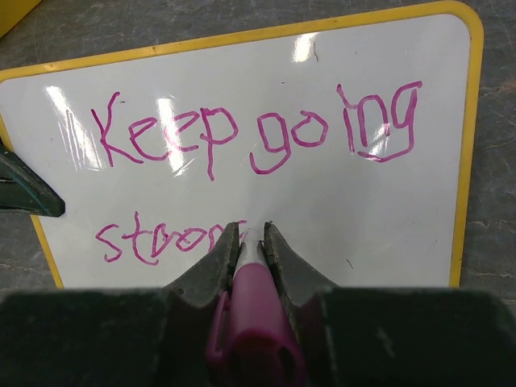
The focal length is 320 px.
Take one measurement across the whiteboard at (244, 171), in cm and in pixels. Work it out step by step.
Physical size ≈ 26.8 cm
Opposite edges: (62, 198), (472, 139)
Size in pixels = √((472 - 62)² + (198 - 139)²) = 414 px
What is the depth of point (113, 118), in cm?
20.2
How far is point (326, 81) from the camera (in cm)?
17.5
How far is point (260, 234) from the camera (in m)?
0.212
